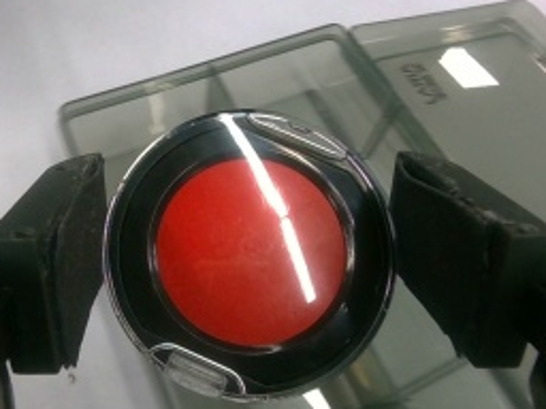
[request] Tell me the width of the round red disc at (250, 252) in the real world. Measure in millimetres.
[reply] roughly 35 millimetres
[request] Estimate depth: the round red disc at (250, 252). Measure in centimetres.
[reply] The depth is 9 centimetres.
